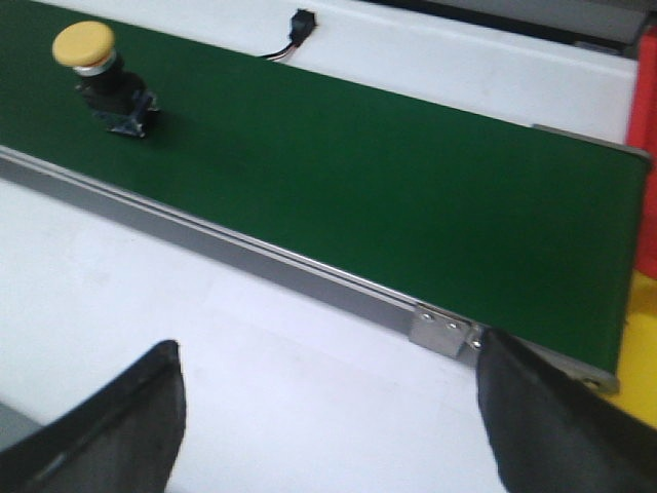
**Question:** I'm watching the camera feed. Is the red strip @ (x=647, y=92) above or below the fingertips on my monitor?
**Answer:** Above

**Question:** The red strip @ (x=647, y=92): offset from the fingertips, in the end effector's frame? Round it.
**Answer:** Right 25 cm, up 3 cm, forward 32 cm

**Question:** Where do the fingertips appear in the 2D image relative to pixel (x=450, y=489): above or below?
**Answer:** Above

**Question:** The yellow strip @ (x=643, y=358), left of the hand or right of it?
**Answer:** Right

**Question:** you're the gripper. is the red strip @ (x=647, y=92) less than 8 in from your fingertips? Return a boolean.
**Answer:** False

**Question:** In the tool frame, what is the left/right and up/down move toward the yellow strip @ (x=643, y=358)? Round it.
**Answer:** Right 21 cm, down 12 cm

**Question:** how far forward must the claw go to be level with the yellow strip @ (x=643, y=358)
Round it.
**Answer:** 19 cm

